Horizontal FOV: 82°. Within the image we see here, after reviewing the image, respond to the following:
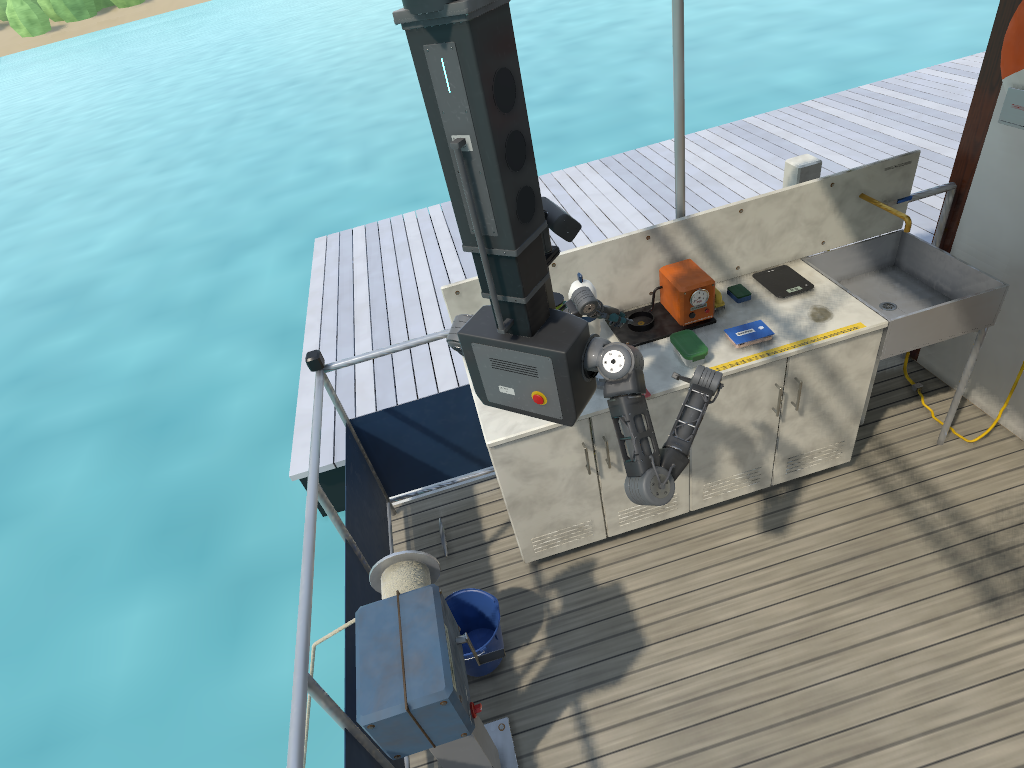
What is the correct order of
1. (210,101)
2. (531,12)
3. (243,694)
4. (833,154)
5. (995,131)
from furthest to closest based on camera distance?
1. (531,12)
2. (210,101)
3. (833,154)
4. (243,694)
5. (995,131)

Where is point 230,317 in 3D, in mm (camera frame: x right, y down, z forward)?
(-3294, -778, 6867)

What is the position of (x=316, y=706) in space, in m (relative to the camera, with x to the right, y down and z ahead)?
(-1.049, 1.731, 3.149)

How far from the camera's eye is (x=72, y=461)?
5286 millimetres

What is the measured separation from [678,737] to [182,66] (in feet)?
114.727

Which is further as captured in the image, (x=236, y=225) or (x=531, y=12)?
(x=531, y=12)

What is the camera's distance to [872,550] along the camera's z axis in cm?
248.4

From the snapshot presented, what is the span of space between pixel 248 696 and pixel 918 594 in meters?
3.339

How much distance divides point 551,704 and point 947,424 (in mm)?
2198

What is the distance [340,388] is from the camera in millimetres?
4393

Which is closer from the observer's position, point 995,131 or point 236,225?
point 995,131

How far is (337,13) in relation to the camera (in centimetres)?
3366.1

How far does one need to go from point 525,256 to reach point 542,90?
12021mm

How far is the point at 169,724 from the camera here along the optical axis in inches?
127.19

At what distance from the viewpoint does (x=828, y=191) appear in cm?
248.5

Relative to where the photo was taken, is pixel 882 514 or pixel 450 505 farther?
pixel 450 505

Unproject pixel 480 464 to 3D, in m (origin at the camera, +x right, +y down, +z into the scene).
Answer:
(-0.165, 0.422, 3.073)

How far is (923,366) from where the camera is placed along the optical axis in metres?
3.222

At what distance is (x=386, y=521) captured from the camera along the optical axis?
9.570 feet

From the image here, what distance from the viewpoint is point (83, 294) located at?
27.241ft

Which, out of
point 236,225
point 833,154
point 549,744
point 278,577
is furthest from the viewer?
point 236,225

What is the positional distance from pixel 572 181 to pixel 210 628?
542.7cm

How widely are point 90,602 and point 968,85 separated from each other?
31.437ft
